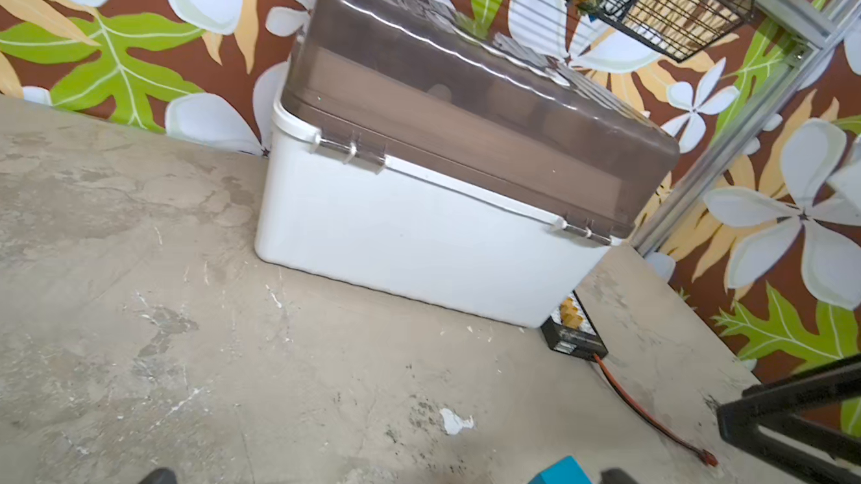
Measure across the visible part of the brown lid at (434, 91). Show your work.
True size: about 30.8 cm
Edge pixels: (307, 28), (648, 198)
Size in the image = sqrt((648 - 307)^2 + (198 - 28)^2) = 381 px
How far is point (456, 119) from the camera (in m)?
0.323
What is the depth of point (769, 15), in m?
0.596
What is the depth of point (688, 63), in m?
0.640
